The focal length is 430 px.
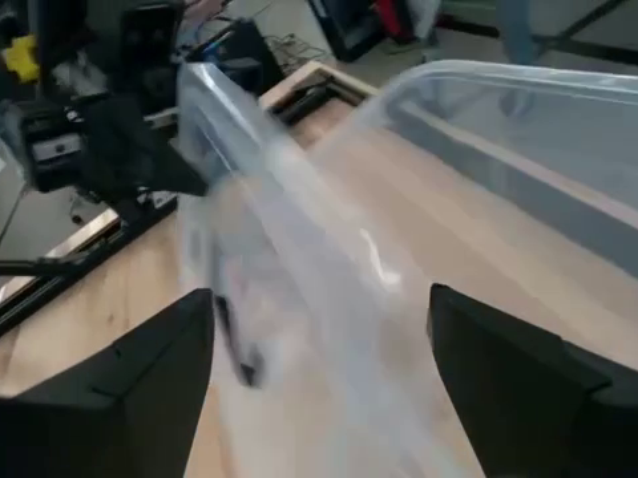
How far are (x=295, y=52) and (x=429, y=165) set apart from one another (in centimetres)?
281.3

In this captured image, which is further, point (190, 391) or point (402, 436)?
point (402, 436)

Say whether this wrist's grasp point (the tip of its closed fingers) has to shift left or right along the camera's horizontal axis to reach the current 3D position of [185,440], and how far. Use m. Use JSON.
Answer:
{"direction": "left", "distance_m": 0.027}

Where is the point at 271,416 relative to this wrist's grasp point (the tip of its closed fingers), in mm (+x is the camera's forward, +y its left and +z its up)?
(222, 38, -119)

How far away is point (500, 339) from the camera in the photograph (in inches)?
3.11

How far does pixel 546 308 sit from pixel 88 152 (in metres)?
0.318

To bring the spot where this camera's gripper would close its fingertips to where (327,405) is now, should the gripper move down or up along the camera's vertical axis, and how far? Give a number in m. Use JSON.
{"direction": "down", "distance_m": 0.104}

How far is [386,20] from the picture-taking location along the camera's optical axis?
236.4 cm

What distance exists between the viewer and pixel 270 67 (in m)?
2.399

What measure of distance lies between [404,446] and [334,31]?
2578 mm

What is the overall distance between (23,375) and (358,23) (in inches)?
97.29

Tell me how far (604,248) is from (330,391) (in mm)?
213

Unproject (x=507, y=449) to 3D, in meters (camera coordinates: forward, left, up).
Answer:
(0.079, -0.033, -0.037)

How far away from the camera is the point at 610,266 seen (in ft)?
0.973

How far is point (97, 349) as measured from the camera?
1.673ft

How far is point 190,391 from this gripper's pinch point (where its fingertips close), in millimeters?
40

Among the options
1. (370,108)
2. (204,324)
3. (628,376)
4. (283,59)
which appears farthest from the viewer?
(283,59)

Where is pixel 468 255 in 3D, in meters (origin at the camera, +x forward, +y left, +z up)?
(0.356, -0.118, -0.013)

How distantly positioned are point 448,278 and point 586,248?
9.4 centimetres

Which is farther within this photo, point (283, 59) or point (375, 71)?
point (283, 59)

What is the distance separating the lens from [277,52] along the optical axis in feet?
10.118

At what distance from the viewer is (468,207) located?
1.284 feet

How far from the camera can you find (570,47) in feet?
5.392

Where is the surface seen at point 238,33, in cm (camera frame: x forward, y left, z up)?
(222.9, 42.8, 108.3)

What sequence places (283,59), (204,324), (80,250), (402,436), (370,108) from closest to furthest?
(204,324) < (402,436) < (370,108) < (80,250) < (283,59)

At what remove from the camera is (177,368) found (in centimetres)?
7.5

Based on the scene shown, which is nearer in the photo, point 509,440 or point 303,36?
point 509,440
